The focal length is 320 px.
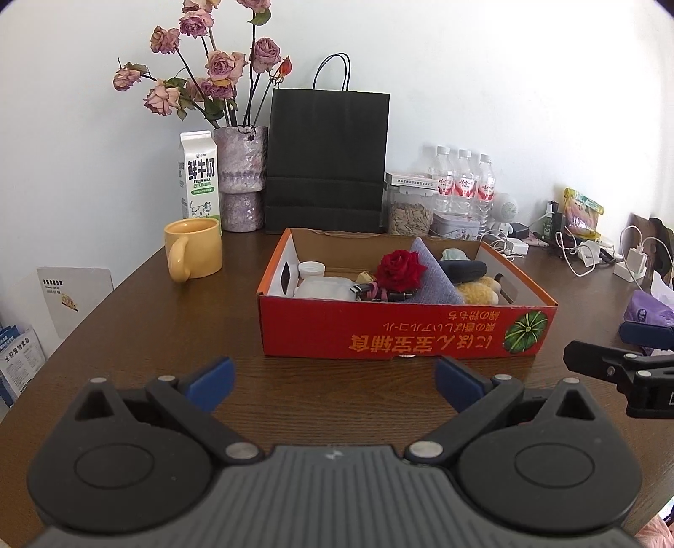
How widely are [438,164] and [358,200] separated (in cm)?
24.7

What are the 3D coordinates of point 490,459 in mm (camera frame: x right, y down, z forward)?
(32, 37, 51)

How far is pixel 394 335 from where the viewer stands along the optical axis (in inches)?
11.67

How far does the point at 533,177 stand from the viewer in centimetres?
75.5

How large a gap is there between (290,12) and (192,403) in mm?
849

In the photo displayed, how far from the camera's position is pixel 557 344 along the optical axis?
1.122ft

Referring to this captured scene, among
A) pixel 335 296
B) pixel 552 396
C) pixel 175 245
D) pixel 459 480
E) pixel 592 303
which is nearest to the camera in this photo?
pixel 459 480

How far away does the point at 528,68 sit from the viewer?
2.016 ft

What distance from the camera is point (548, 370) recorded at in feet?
0.970

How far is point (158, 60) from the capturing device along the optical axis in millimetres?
578

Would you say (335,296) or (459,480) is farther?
(335,296)

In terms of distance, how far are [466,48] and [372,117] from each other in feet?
1.245

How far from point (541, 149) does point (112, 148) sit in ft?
4.055

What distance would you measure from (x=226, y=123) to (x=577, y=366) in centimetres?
71.8

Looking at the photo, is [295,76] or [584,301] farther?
[295,76]

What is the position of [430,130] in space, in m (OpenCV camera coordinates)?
(0.241, -0.380, 0.706)

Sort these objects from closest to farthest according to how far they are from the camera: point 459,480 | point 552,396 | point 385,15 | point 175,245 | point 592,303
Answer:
1. point 459,480
2. point 552,396
3. point 175,245
4. point 592,303
5. point 385,15

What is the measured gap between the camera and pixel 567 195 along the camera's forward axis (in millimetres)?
743

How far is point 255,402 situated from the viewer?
253 mm

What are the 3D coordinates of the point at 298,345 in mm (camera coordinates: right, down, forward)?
(-36, 62, 302)

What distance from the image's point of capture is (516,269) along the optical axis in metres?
0.384

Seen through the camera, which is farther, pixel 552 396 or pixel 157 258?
pixel 157 258

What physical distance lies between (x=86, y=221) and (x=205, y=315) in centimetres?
76.4
